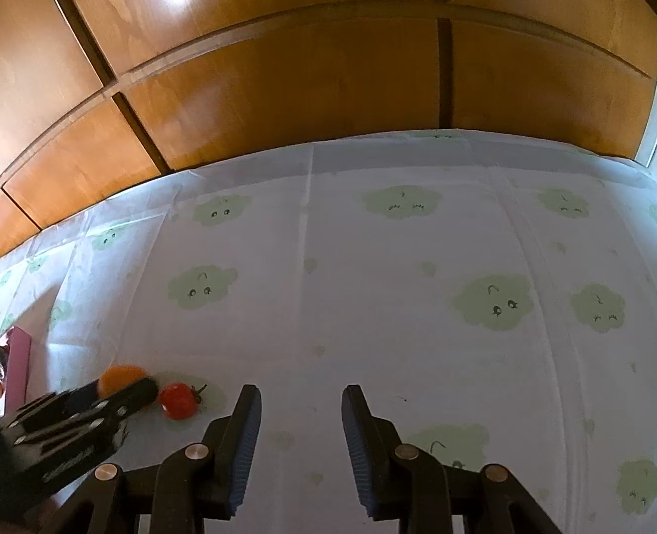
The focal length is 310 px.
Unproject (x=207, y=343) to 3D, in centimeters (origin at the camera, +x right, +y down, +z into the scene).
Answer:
(-8.9, 5.6, 21.0)

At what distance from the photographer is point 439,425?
6.10 inches

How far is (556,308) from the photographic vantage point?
0.185 meters

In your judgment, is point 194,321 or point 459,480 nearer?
point 459,480

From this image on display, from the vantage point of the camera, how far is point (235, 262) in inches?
9.95

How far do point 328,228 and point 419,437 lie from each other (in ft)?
0.575

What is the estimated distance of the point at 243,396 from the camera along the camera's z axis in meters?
0.101

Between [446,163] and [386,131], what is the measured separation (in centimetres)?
9.6

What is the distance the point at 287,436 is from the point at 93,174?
0.478m

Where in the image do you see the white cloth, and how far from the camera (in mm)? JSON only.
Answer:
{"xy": [407, 312], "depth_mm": 203}

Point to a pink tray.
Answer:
(18,363)

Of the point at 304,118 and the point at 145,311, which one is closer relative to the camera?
the point at 145,311

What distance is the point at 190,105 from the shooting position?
313mm

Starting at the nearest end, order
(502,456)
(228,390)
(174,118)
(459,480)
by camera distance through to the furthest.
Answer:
(459,480), (502,456), (228,390), (174,118)

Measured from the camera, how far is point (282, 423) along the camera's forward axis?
0.169 metres

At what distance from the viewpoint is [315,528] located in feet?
0.412

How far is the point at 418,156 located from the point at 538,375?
238mm

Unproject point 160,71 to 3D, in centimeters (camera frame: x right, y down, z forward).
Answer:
(-18.6, -24.2, 26.9)

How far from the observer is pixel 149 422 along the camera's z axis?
0.175 metres

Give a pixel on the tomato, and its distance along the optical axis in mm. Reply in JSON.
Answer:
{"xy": [179, 400], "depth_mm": 166}
